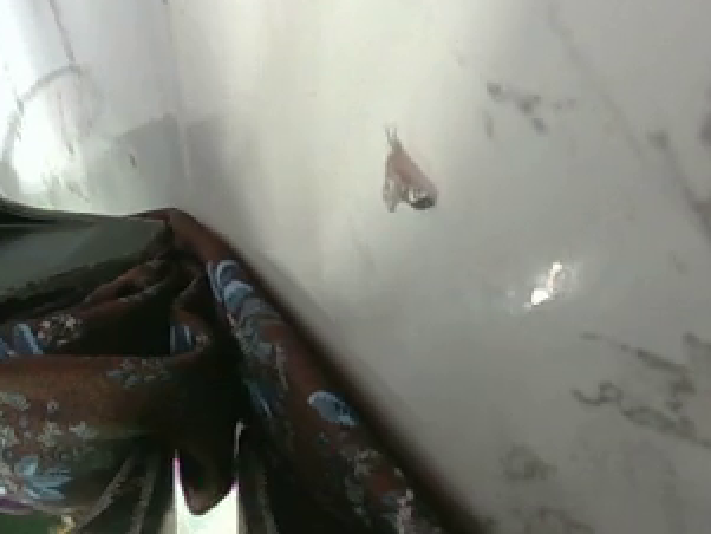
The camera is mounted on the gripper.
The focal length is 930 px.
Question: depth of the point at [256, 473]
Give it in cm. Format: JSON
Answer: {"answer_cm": 12}

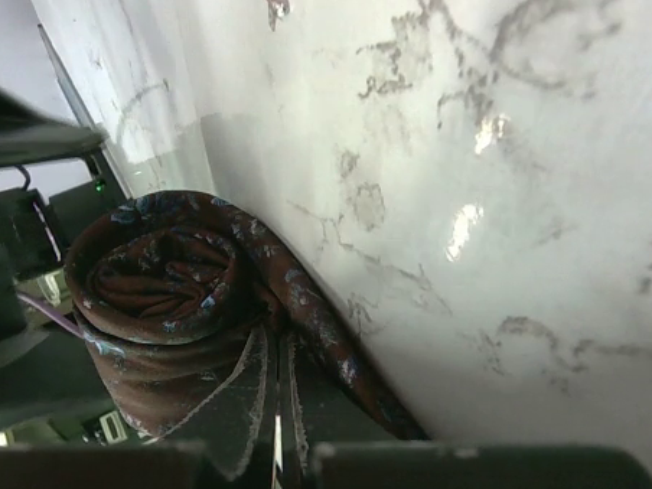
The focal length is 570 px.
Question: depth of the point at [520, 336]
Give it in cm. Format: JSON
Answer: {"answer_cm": 7}

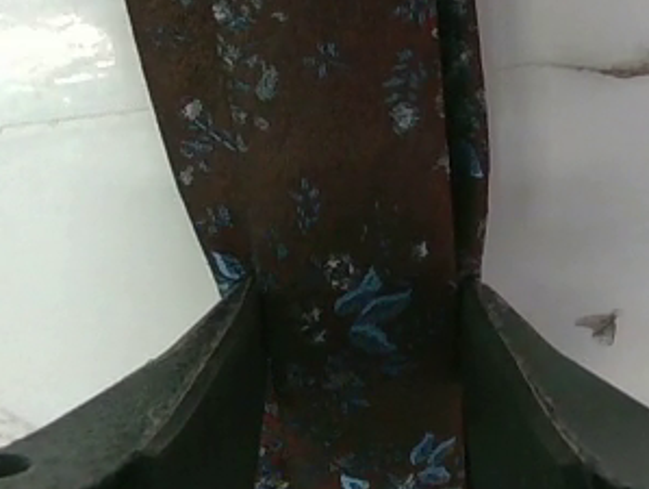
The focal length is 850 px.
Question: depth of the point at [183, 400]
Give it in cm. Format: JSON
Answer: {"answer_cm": 10}

